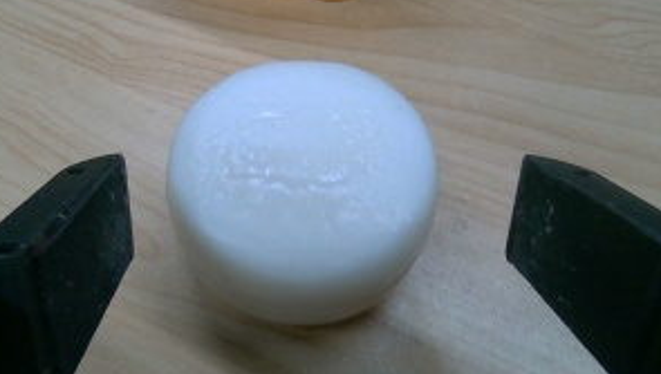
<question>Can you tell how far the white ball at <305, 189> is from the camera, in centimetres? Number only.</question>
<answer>10.6</answer>
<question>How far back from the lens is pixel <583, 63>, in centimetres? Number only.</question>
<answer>18.2</answer>
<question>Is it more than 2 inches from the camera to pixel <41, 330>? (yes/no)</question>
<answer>Yes</answer>
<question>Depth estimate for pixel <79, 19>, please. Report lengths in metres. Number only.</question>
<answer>0.179</answer>
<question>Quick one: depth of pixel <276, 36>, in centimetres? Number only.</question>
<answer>18.0</answer>
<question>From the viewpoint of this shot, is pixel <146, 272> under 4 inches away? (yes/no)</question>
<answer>No</answer>
